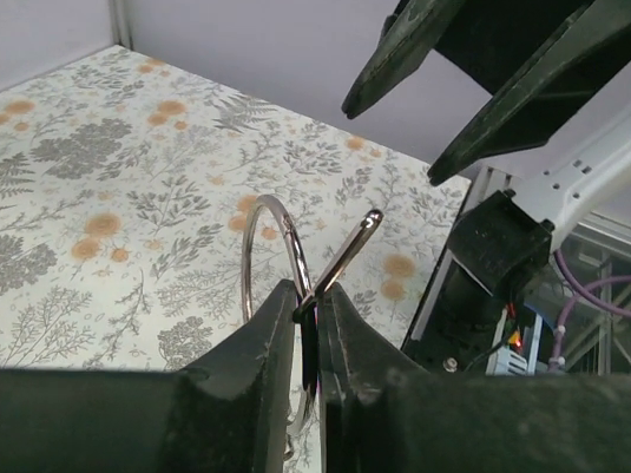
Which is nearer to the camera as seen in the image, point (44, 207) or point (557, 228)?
point (557, 228)

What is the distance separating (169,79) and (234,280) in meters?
0.470

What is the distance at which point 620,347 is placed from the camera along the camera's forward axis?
0.515 m

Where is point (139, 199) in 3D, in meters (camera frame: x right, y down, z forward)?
(-0.222, -0.046, 0.577)

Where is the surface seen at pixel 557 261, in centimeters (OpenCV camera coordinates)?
(24.2, 2.5, 45.5)

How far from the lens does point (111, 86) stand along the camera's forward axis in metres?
0.762

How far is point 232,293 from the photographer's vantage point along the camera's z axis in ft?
1.622

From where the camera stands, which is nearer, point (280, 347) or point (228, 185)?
point (280, 347)

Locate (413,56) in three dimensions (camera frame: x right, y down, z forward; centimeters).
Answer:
(3.0, -5.6, 14.1)

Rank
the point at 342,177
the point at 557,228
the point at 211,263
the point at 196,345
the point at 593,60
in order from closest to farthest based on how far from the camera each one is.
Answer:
the point at 593,60 → the point at 557,228 → the point at 196,345 → the point at 211,263 → the point at 342,177

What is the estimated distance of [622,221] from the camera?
0.689 metres

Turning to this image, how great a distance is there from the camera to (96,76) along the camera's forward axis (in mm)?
780

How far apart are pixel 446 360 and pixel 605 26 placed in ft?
1.269

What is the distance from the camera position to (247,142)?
70.0 cm

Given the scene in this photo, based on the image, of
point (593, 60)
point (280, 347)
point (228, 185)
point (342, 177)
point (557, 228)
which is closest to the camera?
point (280, 347)

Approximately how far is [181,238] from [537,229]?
1.246 ft

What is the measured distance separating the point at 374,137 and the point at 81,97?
1.582 ft

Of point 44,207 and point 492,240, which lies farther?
point 44,207

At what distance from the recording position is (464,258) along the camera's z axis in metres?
0.435

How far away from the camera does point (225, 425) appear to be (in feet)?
0.152

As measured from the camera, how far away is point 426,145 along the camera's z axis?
2.502 ft

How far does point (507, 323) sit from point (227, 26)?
66.0 centimetres

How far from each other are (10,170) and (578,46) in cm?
65.5
